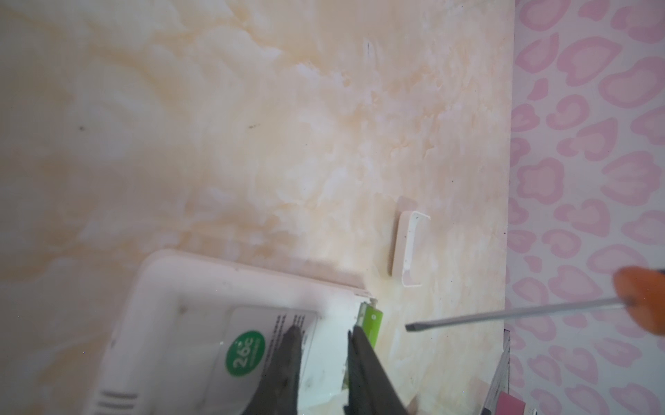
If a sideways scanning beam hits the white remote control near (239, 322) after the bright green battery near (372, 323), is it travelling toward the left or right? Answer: left
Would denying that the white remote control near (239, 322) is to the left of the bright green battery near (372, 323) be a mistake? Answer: yes
